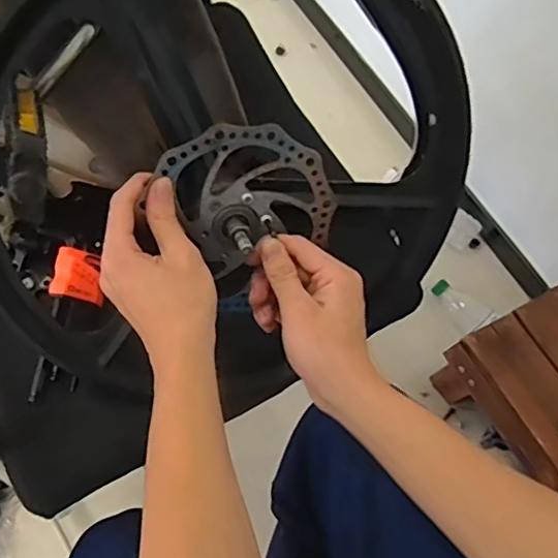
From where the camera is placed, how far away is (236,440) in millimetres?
876

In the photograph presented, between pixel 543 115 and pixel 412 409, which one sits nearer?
pixel 412 409

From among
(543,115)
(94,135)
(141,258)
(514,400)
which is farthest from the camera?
(543,115)

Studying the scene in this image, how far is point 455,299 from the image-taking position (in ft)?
3.669

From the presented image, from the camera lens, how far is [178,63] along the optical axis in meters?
0.419

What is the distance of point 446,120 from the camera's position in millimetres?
493

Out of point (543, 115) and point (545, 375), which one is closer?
point (545, 375)

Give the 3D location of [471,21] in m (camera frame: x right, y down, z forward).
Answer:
(0.312, -0.429, 1.060)

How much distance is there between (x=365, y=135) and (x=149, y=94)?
972 millimetres

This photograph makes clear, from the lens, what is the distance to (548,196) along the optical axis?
1.102 meters

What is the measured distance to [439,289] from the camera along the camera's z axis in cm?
114.6

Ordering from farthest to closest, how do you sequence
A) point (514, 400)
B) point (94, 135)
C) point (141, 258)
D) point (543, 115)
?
point (543, 115)
point (514, 400)
point (94, 135)
point (141, 258)

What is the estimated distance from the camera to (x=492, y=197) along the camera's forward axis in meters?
1.178

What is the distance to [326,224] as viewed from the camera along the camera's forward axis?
46.4cm

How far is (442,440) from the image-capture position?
0.378 m

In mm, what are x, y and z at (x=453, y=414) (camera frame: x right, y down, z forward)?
(296, 239, 1068)

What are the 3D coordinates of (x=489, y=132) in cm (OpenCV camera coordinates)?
(36.4, -25.8, 112.2)

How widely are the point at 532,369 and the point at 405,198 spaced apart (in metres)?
0.510

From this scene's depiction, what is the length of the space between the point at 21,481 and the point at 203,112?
39.6 centimetres

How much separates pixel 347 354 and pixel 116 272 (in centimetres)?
16.4

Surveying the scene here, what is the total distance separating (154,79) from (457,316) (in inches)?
33.27

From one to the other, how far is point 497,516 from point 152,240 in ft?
0.901

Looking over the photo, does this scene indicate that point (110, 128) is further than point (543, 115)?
No
